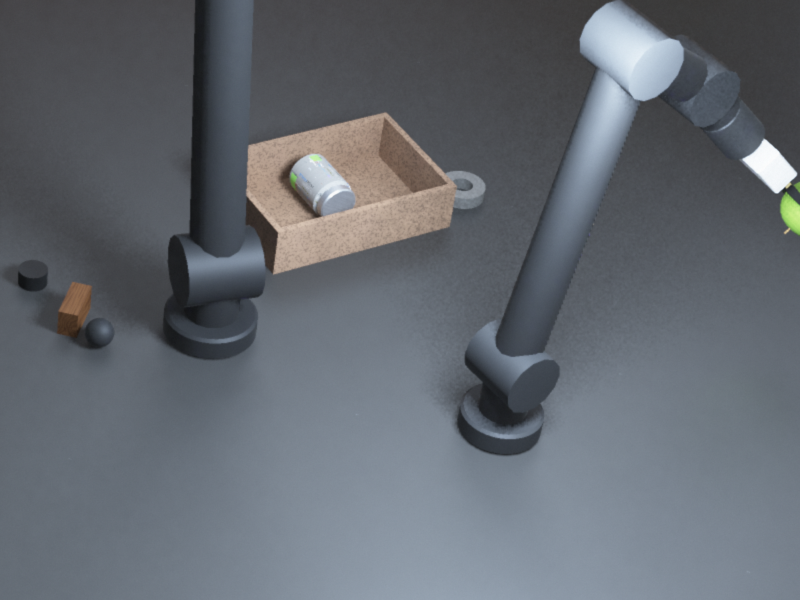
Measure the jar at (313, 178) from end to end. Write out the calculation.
Actual size ≈ 10.1 cm
Endpoints: (298, 161), (342, 210)
Size in the image = sqrt((342 - 298)^2 + (210 - 161)^2) = 66 px
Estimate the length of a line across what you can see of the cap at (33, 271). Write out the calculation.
Actual size ≈ 4.5 cm
Endpoints: (33, 260), (33, 291)
Size in the image = 291 - 260 = 31 px
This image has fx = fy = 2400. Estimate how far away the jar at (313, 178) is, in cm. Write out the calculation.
Depth = focal length * actual size / size in the image = 2400 * 10.1 / 66 = 367.3 cm
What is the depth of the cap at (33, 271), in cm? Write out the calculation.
Depth = focal length * actual size / size in the image = 2400 * 4.5 / 31 = 348.4 cm
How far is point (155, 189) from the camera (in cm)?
352.3
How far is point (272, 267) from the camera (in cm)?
340.0
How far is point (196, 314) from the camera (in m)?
3.230
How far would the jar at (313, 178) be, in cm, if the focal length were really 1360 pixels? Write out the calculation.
Depth = focal length * actual size / size in the image = 1360 * 10.1 / 66 = 208.1 cm
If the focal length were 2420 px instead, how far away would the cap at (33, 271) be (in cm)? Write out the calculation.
Depth = focal length * actual size / size in the image = 2420 * 4.5 / 31 = 351.3 cm
